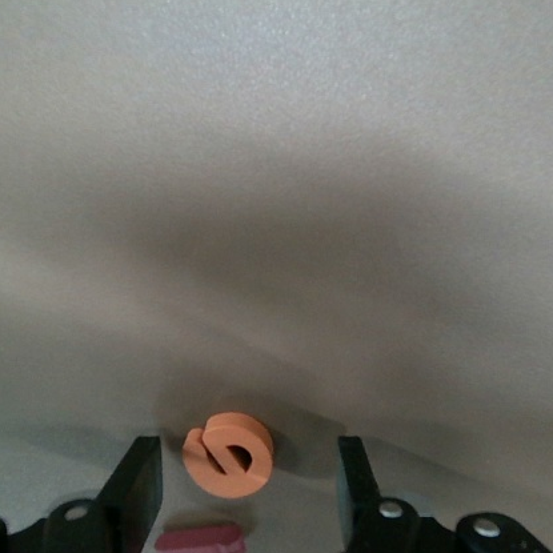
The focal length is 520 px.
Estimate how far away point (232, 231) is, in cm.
13.8
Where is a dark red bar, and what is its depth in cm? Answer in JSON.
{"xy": [200, 545], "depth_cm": 16.3}
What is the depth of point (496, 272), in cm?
13.8
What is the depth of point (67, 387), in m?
0.153
